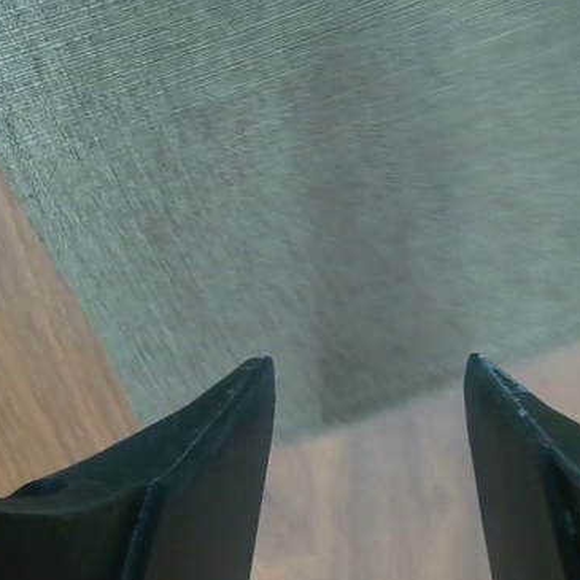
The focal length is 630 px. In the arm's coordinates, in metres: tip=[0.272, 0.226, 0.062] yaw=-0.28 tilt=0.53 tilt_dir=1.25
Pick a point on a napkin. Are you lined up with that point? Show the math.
Napkin: at (409, 112)
Where the gripper would land: (365, 298)
Offset right in the picture ≈ 0.012 m
Offset up in the picture ≈ 0.056 m
Picture right, in the arm's axes = (cos(yaw), sin(yaw)) = (cos(-0.28), sin(-0.28)) = (0.961, -0.276)
Picture up, in the arm's axes = (-sin(yaw), cos(yaw)) = (0.276, 0.961)
Move = offset right · picture right + offset up · picture up = 0.012 · (0.961, -0.276) + 0.056 · (0.276, 0.961) = (0.027, 0.051) m
Goal = tip + move = (0.272, 0.226) + (0.027, 0.051) = (0.299, 0.277) m
Distance to move = √(0.027² + 0.051²) = 0.058 m
Lined up (within 0.02 m)? 0.058 ≥ 0.02, so no
